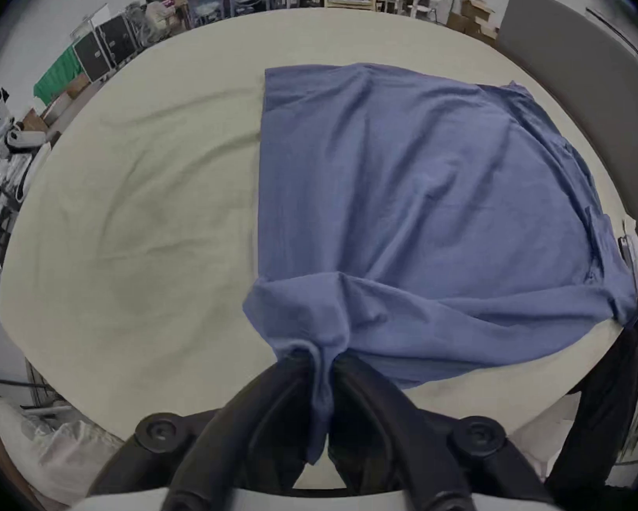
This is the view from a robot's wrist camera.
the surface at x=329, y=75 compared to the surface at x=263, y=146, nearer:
surface at x=263, y=146
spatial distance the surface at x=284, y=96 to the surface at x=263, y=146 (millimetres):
94
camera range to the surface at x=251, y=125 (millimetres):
221
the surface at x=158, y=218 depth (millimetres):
187
